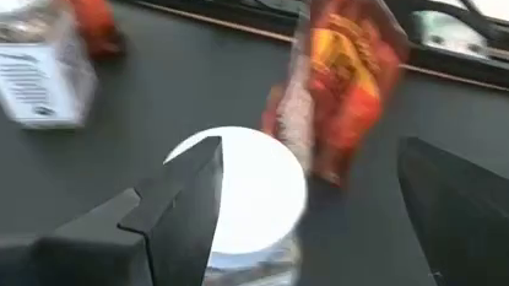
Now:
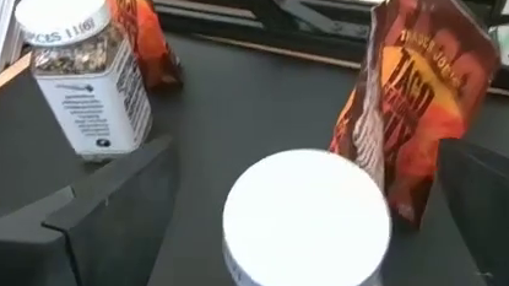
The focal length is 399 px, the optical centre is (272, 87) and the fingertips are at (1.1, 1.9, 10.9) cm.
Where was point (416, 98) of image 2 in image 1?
[341, 78]
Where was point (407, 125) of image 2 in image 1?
[334, 102]
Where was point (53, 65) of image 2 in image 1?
out of view
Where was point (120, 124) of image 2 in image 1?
[61, 93]
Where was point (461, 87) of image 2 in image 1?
[379, 72]
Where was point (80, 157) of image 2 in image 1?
[17, 124]
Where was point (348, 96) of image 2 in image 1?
[284, 72]
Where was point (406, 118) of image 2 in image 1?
[333, 96]
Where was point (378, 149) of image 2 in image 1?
[307, 124]
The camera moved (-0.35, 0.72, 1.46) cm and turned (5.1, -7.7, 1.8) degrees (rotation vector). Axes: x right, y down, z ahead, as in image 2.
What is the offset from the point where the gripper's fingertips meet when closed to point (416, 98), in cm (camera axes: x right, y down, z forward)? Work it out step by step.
Match in image 1: (341, 78)
Lens distortion: small
With the camera's turn undone = (341, 78) rotated by (-5.1, 7.7, -1.8) degrees = (398, 111)
Disparity in x = 398 - 416 = -18 px
Pixels from centre = 398 - 272 = 126 px
Depth = (focal length × move right - pixels from centre × move ahead) / disparity = (399 × (-0.35) - 126 × 1.46) / (-18) = (-139.65 - 183.96) / (-18) = -323.61 / (-18) = 18.0 cm
Right of the camera = (x - centre x) × depth / focal length = (416 - 272) × 18.0 / 399 = 6.5 cm
Down from the camera = (y - centre y) × depth / focal length = (98 - 87) × 18.0 / 399 = 0.5 cm
Offset = (right, down, depth) - fingertips = (6.5, 0.5, 18.0) - (1.1, 1.9, 10.9) = (5.4, -1.4, 7.1) cm
Between the fingers? no
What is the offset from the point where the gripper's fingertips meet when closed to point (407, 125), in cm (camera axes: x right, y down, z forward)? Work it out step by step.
Match in image 1: (334, 102)
Lens distortion: small, but the point shifts too little to triangulate reliably
Estimated depth ≈ 19.2 cm
Right of the camera = (x - centre x) × depth / focal length = (407 - 272) × 19.2 / 399 = 6.5 cm
Down from the camera = (y - centre y) × depth / focal length = (125 - 87) × 19.2 / 399 = 1.8 cm
Offset = (right, down, depth) - fingertips = (6.5, 1.8, 19.2) - (1.1, 1.9, 10.9) = (5.4, -0.1, 8.3) cm
Between the fingers? no
